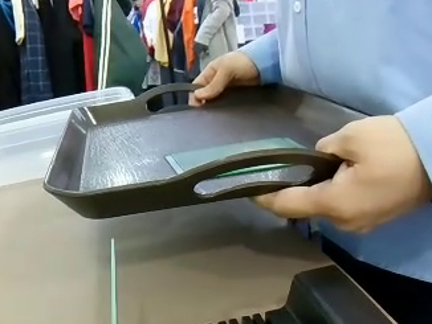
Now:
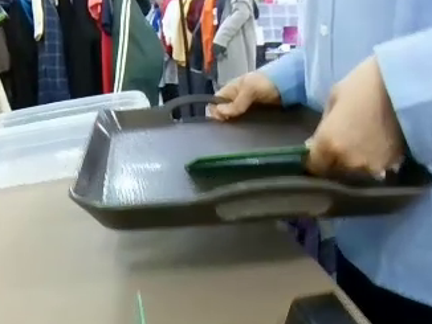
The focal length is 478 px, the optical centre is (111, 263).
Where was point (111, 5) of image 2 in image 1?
[92, 7]
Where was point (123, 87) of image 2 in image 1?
[107, 86]
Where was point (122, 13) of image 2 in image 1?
[103, 14]
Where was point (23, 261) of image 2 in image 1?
[12, 255]
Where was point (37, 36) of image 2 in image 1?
[19, 40]
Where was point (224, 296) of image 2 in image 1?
[221, 279]
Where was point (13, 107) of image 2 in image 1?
out of view
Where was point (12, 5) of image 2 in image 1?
out of view
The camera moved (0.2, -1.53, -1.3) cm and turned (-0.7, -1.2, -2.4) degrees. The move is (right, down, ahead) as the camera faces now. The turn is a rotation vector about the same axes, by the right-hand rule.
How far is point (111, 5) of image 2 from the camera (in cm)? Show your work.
Same point in image 1: (92, 7)
Lens distortion: too large to triangulate
Depth by eye ≈ 172.7 cm
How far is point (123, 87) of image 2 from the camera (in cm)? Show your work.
Same point in image 1: (107, 86)
Lens distortion: too large to triangulate
Depth by eye ≈ 178.3 cm
